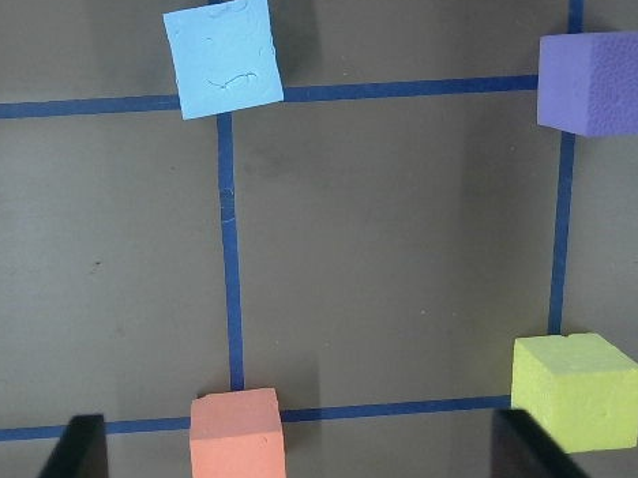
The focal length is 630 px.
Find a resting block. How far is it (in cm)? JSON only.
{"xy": [237, 445], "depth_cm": 41.4}
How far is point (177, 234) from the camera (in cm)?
44.1
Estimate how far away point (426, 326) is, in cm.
46.5
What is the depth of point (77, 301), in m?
0.448
